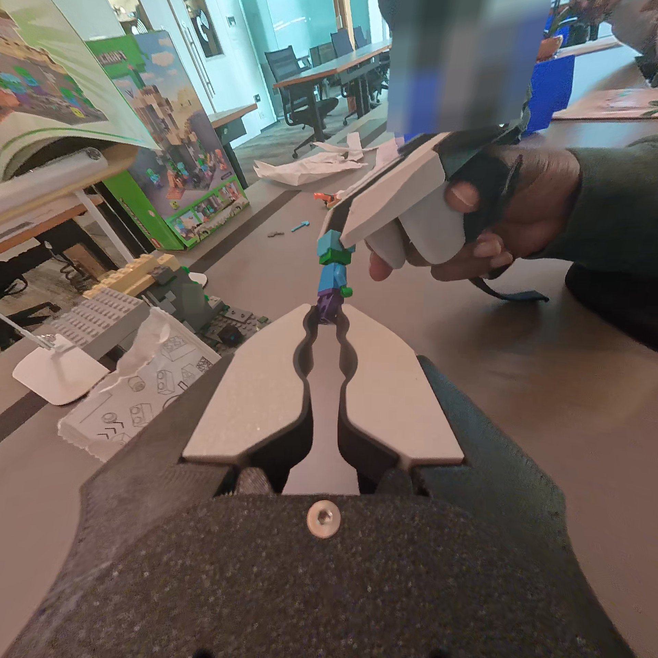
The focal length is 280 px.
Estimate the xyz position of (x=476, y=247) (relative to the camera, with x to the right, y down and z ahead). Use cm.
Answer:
(9.4, -5.2, 17.6)

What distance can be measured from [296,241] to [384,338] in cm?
35.9

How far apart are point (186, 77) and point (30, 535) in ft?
2.031

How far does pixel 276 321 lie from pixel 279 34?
22.837ft

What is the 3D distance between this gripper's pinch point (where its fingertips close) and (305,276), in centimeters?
22.1

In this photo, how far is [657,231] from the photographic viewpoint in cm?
18.3

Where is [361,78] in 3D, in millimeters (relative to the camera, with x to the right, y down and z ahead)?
(373, -2881, 3182)

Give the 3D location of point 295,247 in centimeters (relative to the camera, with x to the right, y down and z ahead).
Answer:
(-5.0, -12.3, 41.4)

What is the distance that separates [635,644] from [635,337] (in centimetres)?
17.9

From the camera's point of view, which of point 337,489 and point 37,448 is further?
point 37,448

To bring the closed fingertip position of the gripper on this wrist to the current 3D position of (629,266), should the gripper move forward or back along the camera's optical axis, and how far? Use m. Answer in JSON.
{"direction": "forward", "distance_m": 0.062}

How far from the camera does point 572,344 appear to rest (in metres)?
0.207

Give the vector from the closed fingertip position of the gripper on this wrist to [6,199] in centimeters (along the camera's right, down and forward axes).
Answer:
(-28.9, -10.7, 10.5)

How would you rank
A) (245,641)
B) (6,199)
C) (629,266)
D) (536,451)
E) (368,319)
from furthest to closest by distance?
(6,199) → (629,266) → (536,451) → (368,319) → (245,641)

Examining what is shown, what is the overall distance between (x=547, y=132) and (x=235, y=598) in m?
0.742

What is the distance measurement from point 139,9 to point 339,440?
19.162 feet

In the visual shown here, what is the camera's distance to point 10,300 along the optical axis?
91.77 inches

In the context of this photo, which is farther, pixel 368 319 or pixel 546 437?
pixel 546 437

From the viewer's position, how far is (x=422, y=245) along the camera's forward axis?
0.486ft

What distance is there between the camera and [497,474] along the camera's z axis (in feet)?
0.198

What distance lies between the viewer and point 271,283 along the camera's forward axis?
1.182 ft

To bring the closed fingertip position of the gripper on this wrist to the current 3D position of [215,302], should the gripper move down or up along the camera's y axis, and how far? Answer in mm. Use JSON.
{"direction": "up", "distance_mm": 22}

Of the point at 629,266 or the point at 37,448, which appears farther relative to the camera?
the point at 37,448

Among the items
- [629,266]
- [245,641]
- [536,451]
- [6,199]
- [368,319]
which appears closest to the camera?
[245,641]

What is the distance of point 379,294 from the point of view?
29.7 cm

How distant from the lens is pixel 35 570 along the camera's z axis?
7.22 inches

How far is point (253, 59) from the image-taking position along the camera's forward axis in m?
4.991
